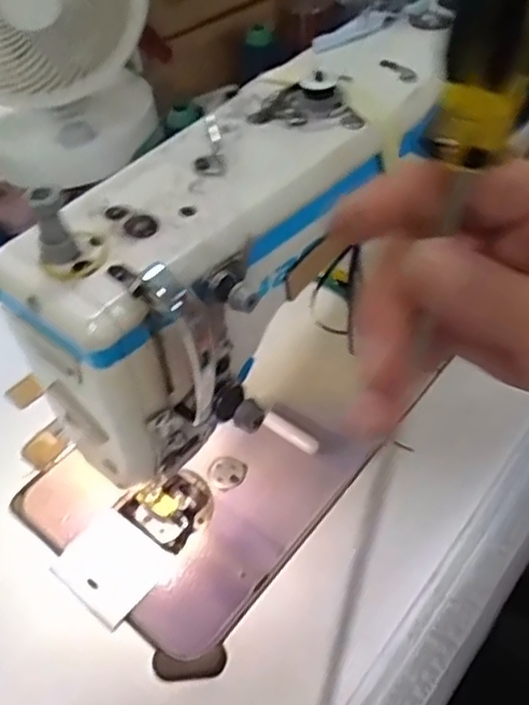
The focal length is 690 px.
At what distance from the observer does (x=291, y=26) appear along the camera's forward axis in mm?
706

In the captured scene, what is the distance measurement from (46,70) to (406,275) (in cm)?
56.4

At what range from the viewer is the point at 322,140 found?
0.375m

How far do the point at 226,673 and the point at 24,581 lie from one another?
0.146 m

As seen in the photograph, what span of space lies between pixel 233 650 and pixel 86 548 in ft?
0.392

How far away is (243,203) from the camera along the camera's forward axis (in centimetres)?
34.6

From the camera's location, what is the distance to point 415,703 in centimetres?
40.1

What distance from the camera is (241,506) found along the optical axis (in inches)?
18.62

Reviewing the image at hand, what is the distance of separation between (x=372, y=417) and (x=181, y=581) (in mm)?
278

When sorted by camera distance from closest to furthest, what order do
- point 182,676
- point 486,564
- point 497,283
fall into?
1. point 497,283
2. point 182,676
3. point 486,564

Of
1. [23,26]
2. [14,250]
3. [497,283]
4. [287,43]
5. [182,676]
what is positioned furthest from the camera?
[287,43]

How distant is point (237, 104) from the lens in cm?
40.1

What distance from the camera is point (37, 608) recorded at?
43.9 centimetres

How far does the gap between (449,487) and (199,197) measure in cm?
27.6

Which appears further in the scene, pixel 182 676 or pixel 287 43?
pixel 287 43

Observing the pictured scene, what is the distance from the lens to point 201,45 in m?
0.750

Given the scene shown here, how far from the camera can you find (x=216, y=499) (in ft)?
1.564

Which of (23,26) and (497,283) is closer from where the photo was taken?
(497,283)

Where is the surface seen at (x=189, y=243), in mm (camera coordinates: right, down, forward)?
(-35, -51, 321)

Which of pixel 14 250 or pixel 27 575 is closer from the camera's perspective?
pixel 14 250

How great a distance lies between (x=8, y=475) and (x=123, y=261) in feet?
0.844

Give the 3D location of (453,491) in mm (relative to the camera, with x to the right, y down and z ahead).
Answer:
(131, 96, 480)

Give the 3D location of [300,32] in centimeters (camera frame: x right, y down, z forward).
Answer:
(3.8, -33.9, 71.4)
